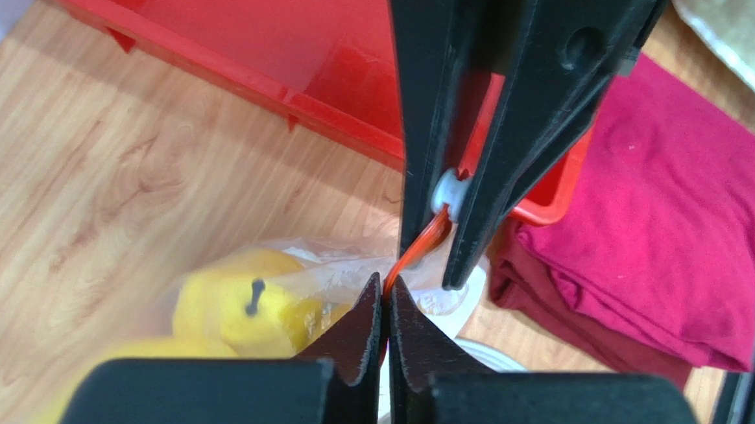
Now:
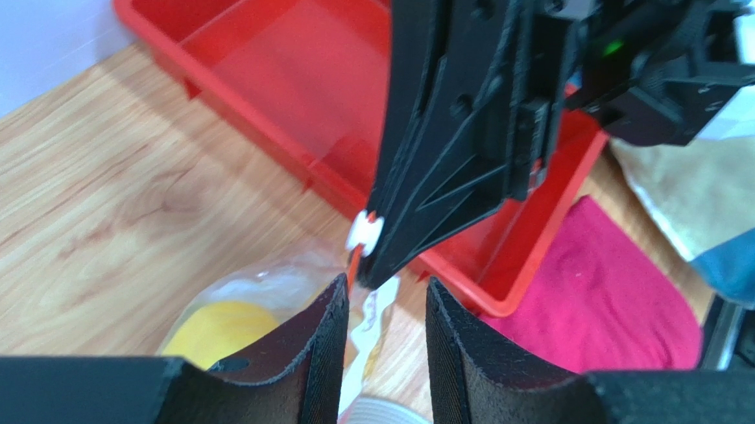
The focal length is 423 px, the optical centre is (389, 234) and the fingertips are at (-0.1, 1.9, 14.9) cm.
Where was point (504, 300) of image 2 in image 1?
[552, 204]
